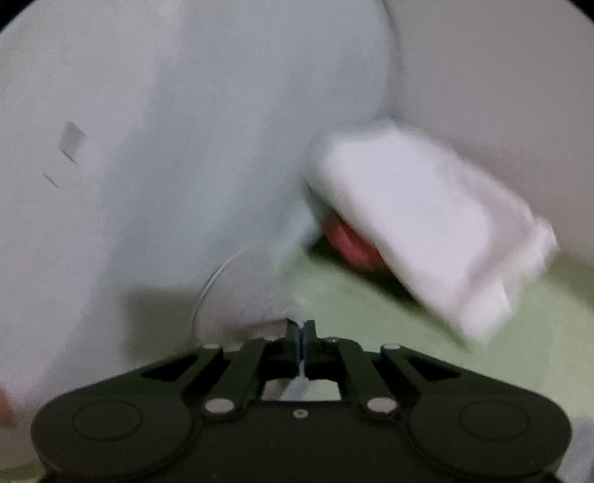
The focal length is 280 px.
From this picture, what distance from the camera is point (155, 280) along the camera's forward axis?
9.76 inches

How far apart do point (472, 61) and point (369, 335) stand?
16.81 inches

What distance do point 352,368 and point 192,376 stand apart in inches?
1.76

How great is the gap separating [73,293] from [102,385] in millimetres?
217

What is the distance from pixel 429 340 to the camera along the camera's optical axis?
0.29 meters

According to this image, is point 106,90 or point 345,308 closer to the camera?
point 106,90

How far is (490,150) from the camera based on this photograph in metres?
0.34

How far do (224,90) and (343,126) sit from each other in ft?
0.61

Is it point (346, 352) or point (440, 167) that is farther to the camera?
point (440, 167)

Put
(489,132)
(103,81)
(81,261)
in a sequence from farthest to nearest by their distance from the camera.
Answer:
(489,132), (81,261), (103,81)

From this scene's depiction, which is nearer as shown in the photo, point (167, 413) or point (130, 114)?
point (167, 413)

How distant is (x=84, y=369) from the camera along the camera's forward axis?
21.3 centimetres

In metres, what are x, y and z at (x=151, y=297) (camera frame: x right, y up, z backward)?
(-0.160, -0.044, -0.253)

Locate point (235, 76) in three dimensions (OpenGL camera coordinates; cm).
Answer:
(-6.6, 17.0, -21.3)

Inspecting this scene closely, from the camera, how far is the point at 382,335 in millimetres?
316

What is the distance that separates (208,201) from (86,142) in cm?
13.6

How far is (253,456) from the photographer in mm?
39

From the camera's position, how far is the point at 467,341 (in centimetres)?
26.7

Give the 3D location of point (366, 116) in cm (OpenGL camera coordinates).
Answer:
(9.3, 20.7, -36.4)

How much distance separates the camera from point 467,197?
336mm

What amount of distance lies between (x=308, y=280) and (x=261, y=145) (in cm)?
22.2

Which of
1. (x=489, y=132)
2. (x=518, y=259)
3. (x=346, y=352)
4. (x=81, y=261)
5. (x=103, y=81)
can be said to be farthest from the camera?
(x=489, y=132)

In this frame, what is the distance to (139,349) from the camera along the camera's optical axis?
0.27 meters
